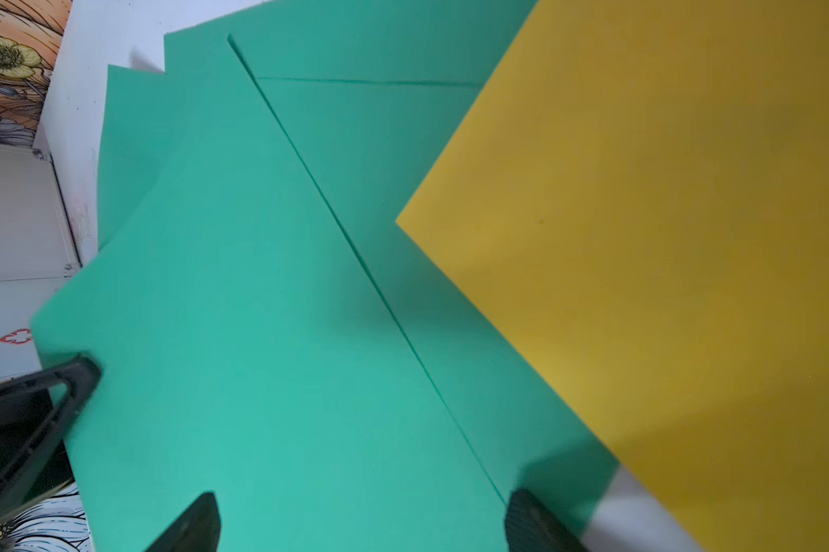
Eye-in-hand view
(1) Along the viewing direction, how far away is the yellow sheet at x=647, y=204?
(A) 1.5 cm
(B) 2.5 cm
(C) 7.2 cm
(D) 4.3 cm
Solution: (C)
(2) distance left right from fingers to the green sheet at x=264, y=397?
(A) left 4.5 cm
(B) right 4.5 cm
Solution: (A)
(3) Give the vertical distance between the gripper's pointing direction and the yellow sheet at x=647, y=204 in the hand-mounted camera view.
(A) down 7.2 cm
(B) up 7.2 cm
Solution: (B)
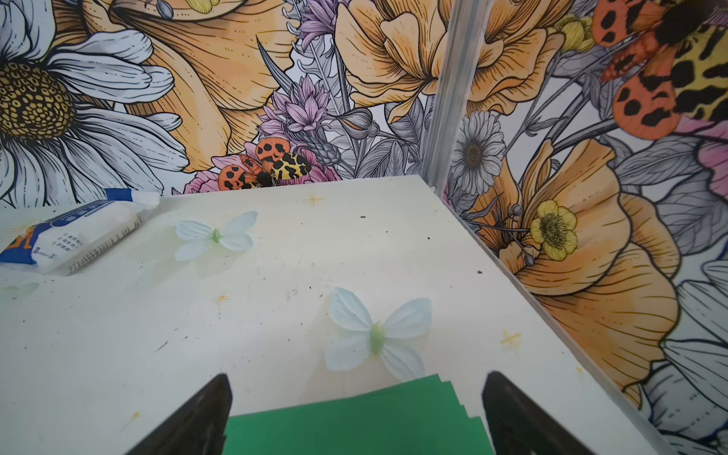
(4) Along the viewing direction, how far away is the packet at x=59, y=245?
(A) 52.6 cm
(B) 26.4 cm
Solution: (B)
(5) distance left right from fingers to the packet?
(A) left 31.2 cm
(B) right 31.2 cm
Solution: (A)
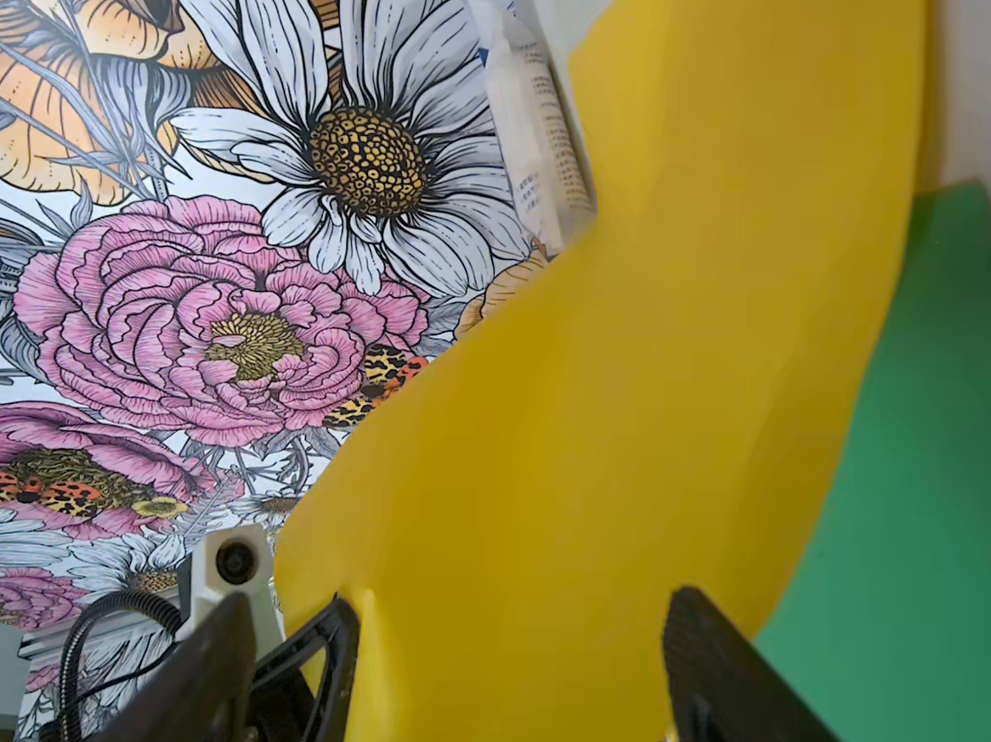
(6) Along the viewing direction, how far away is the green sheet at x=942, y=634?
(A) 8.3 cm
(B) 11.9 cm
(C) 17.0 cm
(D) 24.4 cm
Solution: (B)
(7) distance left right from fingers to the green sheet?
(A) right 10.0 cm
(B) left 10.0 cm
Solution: (A)
